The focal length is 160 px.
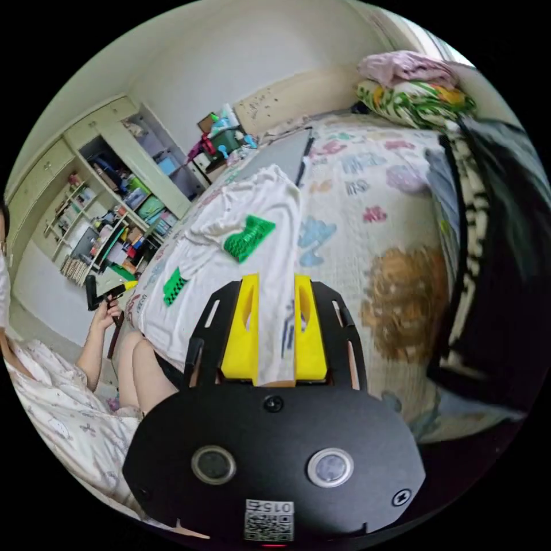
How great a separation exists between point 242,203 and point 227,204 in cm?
15.7

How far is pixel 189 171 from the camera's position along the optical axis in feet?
9.437

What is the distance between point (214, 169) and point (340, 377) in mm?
2864

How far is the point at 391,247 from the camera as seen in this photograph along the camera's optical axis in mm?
258

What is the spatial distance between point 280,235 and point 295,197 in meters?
0.146

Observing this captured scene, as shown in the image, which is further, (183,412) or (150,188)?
(150,188)

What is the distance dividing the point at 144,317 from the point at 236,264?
0.532 metres

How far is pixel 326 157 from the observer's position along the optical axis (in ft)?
1.937

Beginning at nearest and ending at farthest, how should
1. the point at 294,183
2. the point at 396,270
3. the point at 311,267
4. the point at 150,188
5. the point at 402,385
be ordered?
1. the point at 402,385
2. the point at 396,270
3. the point at 311,267
4. the point at 294,183
5. the point at 150,188

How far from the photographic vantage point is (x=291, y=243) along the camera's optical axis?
37.5cm

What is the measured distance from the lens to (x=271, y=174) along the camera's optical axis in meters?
0.603

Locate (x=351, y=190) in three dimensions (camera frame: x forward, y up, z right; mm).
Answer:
(394, 259, 220)

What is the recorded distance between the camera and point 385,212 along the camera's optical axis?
11.93 inches

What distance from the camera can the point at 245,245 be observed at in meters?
0.426

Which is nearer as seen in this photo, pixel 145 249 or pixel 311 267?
pixel 311 267

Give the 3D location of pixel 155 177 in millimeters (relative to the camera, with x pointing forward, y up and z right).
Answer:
(2252, 2035, -2367)

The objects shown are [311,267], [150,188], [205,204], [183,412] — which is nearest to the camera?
[183,412]

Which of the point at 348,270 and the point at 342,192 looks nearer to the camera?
the point at 348,270

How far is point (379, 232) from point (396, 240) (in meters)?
0.041

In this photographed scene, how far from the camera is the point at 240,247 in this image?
1.409 feet

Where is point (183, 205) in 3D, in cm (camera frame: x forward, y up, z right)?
(293.9, 161.5, -198.9)

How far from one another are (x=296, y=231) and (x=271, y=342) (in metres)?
0.267

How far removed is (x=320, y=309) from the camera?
0.088 meters
